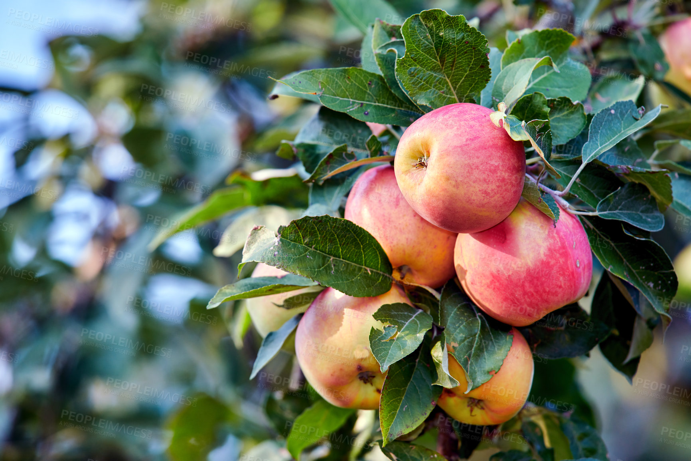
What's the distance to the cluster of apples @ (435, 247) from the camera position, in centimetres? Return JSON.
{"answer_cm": 39.3}
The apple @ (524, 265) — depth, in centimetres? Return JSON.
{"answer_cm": 36.8}
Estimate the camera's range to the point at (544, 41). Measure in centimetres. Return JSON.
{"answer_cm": 43.2}
